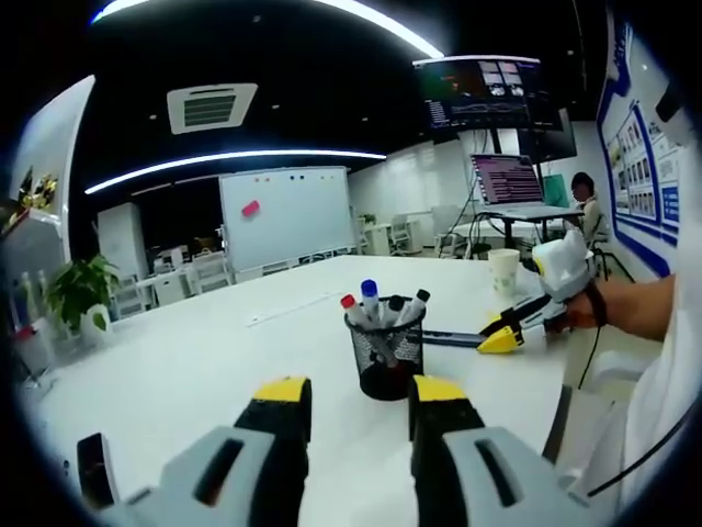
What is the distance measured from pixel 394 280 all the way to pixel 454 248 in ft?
5.849

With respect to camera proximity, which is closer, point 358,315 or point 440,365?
point 358,315

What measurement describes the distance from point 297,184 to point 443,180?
14.053ft

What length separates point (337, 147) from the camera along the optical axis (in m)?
4.697

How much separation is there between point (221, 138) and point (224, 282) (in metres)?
2.263

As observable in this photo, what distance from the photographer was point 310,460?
0.154 m

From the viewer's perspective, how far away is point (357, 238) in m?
1.701

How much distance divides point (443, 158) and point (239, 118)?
4.265 metres

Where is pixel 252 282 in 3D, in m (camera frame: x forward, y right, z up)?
(1.026, -0.517, -0.074)

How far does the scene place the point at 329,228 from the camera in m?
1.560

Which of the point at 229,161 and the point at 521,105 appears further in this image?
the point at 229,161

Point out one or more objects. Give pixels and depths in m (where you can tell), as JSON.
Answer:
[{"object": "white table", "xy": [199, 363], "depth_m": 0.332}, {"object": "thin strip", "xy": [291, 310], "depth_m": 0.577}, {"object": "paper cup", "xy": [502, 268], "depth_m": 0.409}, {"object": "black mesh pen holder", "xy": [391, 354]}]

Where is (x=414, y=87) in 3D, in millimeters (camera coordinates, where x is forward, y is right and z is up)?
(2515, 779, 2598)

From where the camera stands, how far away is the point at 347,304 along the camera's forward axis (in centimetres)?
21.2

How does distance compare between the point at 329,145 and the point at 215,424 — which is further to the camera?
the point at 329,145

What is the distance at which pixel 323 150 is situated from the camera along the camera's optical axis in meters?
4.402

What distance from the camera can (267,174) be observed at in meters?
1.268

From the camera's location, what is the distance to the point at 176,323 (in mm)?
562
